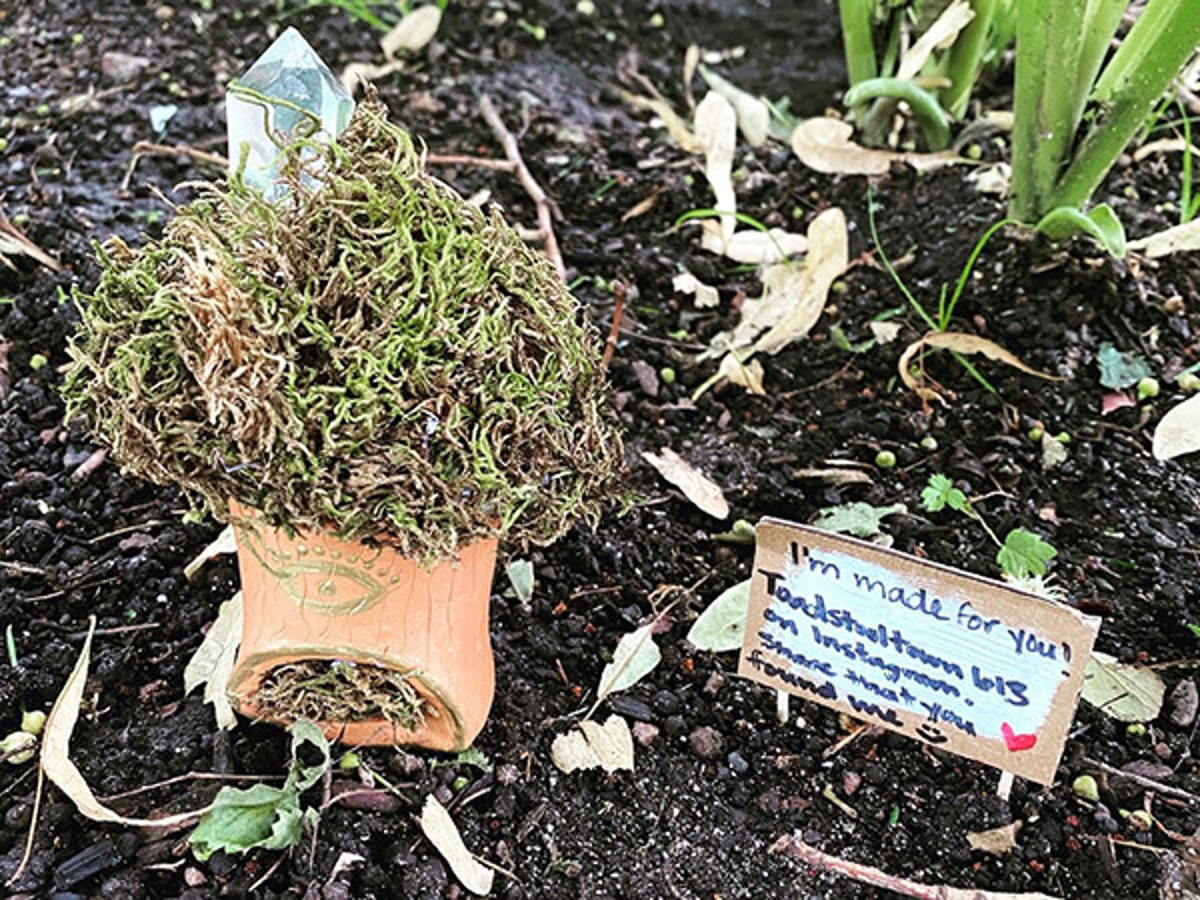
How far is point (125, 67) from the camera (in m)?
0.430
